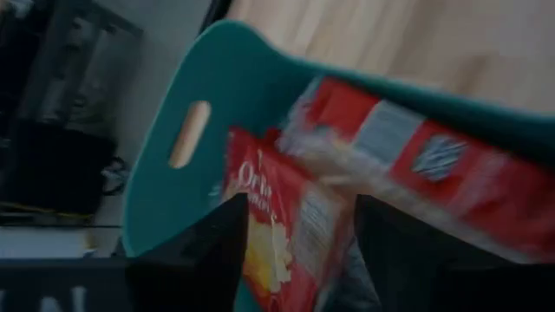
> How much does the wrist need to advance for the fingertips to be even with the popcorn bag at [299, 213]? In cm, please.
4
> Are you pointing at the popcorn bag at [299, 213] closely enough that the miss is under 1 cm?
nope
